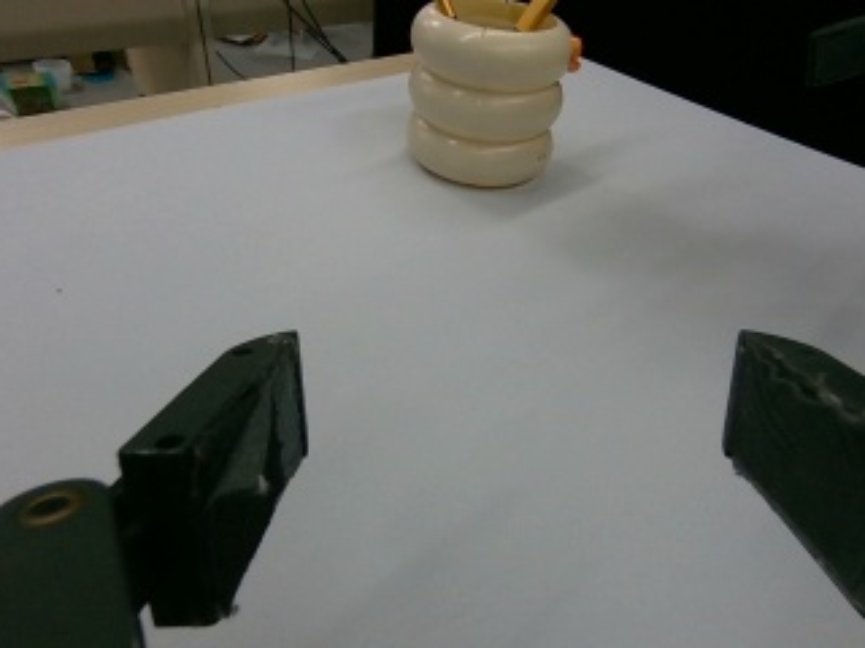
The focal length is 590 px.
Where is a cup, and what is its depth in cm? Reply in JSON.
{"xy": [487, 71], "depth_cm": 34.0}
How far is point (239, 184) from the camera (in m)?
0.366
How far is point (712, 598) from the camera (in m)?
0.200
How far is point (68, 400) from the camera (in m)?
0.228
